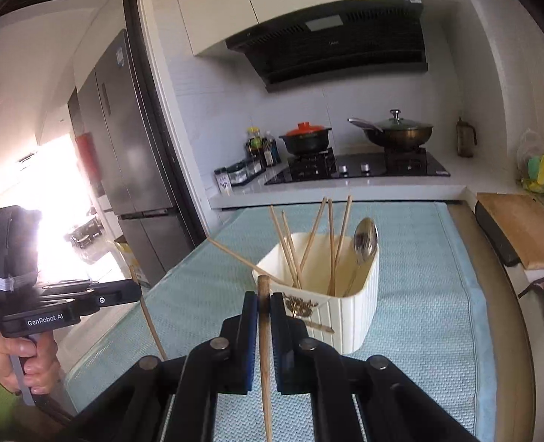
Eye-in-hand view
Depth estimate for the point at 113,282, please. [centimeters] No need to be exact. 16 centimeters
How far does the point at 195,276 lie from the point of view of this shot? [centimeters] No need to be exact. 56 centimeters
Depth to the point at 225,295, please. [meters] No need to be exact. 0.48 meters
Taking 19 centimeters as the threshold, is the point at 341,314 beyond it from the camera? Yes
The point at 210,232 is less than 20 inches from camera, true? No
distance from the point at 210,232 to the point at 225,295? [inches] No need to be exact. 23 inches
